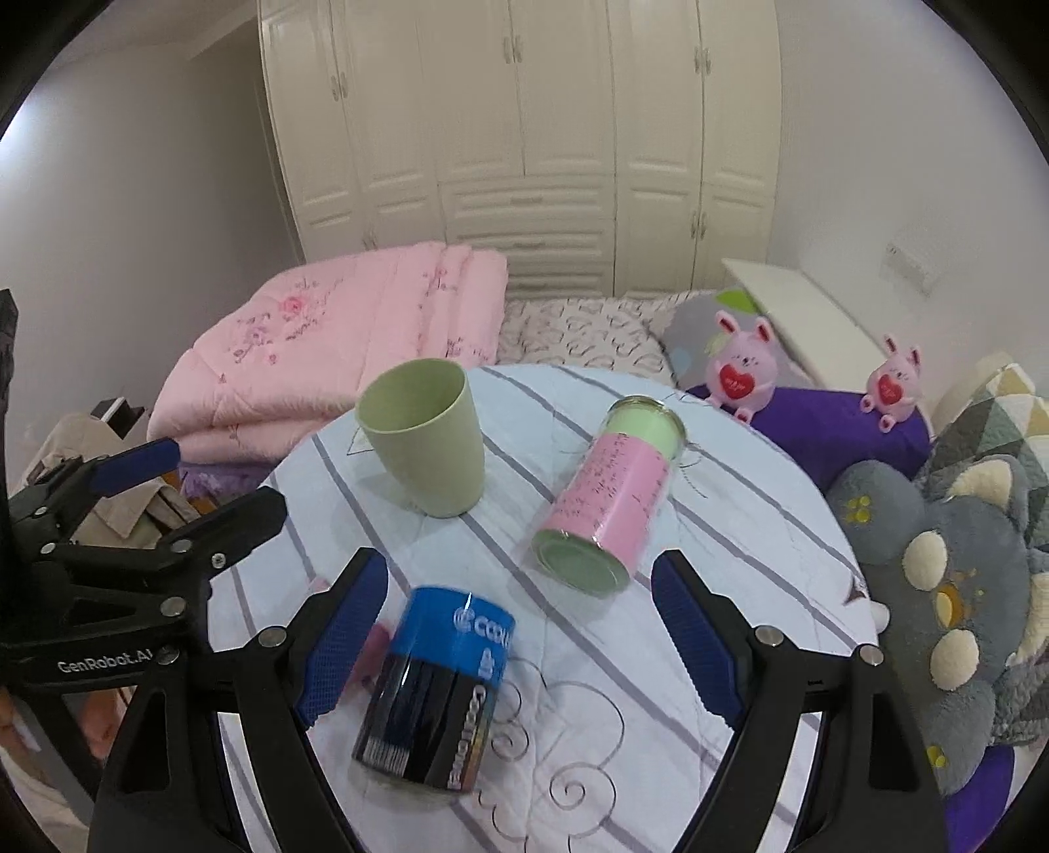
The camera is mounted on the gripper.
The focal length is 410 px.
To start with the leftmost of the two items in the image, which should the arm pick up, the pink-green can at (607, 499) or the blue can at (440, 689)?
the blue can
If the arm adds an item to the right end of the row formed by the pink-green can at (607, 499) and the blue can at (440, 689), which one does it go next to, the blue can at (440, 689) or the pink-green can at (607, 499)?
the pink-green can
